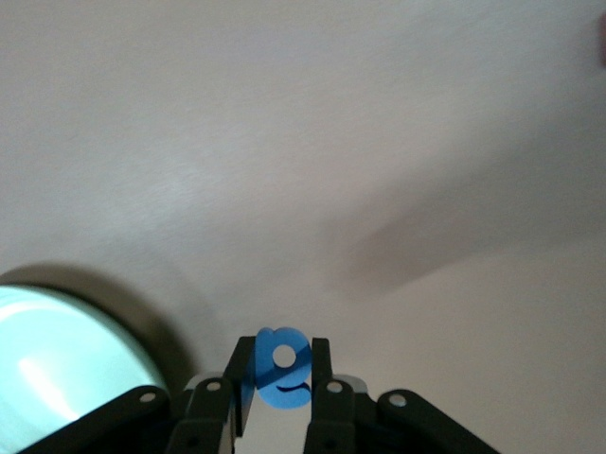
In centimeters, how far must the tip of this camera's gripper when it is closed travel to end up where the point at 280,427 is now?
13.3

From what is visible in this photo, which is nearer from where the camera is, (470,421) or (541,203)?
(541,203)

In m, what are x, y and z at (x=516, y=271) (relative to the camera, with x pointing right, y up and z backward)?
(0.121, -0.024, -0.210)

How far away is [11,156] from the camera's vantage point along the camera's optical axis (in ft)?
0.755

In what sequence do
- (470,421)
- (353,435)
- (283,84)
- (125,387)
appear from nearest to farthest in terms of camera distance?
(353,435), (283,84), (470,421), (125,387)

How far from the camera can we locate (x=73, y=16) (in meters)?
0.199

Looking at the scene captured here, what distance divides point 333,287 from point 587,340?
15.4 centimetres

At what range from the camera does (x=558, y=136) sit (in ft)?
0.608

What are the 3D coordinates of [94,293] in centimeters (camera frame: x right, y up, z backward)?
(-14.7, -4.4, -25.3)

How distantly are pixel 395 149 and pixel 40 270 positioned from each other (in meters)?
0.250

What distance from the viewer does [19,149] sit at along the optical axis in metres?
0.228

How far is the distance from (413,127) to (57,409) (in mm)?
336

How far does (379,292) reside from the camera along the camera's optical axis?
8.86 inches

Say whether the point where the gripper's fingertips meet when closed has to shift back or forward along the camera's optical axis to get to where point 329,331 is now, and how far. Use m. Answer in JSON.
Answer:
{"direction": "forward", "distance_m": 0.074}

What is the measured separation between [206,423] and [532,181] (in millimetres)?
193

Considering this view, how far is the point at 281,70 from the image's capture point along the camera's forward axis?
19.4 centimetres

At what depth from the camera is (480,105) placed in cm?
18.6

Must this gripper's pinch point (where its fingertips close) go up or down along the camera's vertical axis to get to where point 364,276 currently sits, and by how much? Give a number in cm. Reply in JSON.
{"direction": "up", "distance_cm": 3.5}

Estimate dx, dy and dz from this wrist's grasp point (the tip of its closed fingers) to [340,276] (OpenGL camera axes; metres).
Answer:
(0.031, 0.034, -0.061)

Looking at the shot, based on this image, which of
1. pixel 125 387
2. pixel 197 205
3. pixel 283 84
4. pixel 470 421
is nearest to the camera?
pixel 283 84

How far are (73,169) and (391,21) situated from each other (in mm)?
204

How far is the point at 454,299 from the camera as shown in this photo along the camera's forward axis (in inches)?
8.65

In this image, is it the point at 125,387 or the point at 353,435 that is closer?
the point at 353,435

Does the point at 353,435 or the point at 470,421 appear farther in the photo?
the point at 470,421

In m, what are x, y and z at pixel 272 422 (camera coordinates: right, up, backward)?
(-0.025, -0.140, -0.267)

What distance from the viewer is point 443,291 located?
21.9 cm
